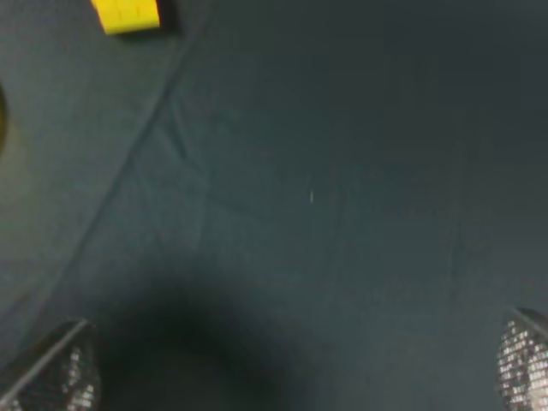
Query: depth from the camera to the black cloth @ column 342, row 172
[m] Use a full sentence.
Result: The camera is separated from the black cloth @ column 342, row 172 by 0.469 meters.
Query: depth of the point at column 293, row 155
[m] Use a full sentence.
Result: The camera is separated from the point at column 293, row 155 by 0.474 meters.
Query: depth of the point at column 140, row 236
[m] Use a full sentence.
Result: The camera is separated from the point at column 140, row 236 by 0.438 meters.
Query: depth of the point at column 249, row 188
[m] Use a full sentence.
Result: The camera is separated from the point at column 249, row 188 by 0.459 meters.
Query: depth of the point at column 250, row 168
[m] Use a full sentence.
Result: The camera is separated from the point at column 250, row 168 by 0.467 meters.
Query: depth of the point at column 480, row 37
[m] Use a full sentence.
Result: The camera is separated from the point at column 480, row 37 by 0.533 meters.
